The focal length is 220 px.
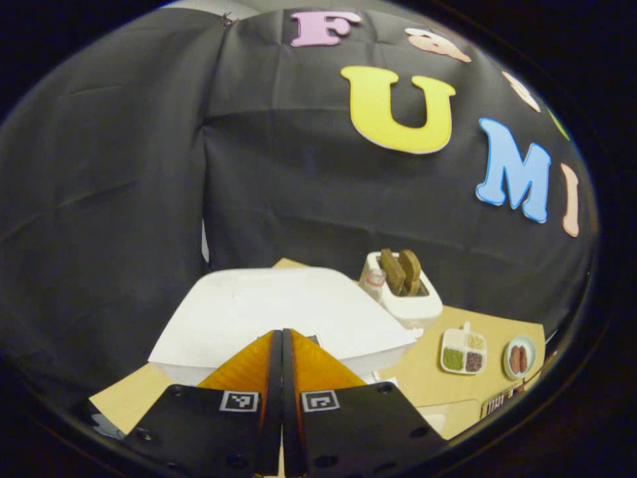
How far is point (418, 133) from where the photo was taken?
0.48 metres

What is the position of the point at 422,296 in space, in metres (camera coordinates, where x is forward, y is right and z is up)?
(0.385, 0.218, -0.129)

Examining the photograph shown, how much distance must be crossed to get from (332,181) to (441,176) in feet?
1.11

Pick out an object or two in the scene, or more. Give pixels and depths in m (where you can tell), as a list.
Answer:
- white rice cooker (280, 312)
- white toaster (403, 292): 0.415 m

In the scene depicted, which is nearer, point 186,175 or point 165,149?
point 165,149

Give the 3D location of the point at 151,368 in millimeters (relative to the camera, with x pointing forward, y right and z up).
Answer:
(274, -356, -340)

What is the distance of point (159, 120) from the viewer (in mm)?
446

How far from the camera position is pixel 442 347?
0.40 metres

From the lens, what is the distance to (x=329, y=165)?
60.4cm

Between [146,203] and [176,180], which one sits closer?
[146,203]

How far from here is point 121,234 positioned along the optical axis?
1.462ft

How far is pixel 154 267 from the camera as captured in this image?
1.906ft

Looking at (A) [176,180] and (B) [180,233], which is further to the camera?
(B) [180,233]

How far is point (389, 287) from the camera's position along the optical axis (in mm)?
414

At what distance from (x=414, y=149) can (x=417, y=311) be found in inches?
18.46

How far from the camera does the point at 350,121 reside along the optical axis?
1.735 feet

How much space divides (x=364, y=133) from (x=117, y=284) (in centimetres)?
95.0

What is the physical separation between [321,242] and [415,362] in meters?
0.51
